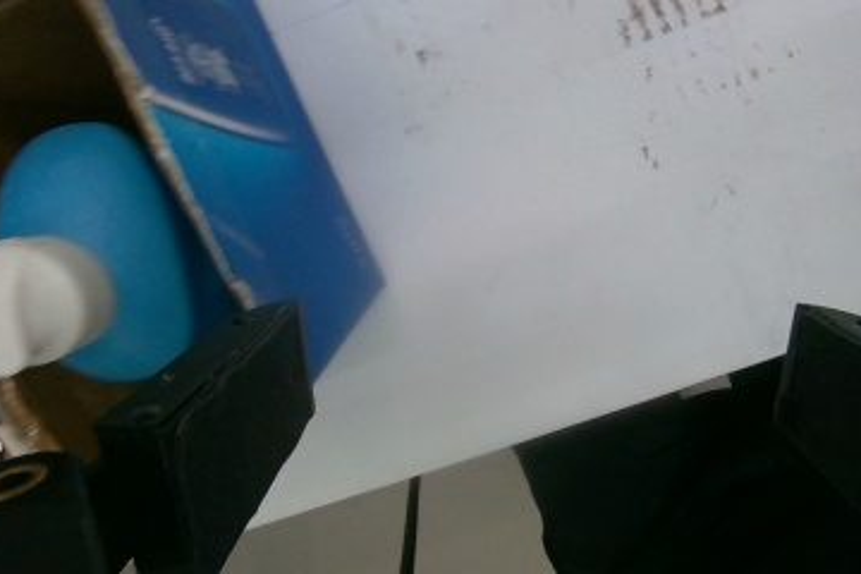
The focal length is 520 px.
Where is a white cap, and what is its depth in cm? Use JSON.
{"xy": [84, 271], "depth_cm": 14.2}
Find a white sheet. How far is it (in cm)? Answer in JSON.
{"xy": [606, 216], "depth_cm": 32.7}
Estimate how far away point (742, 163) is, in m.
0.321
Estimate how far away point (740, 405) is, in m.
0.505
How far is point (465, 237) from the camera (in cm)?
32.8
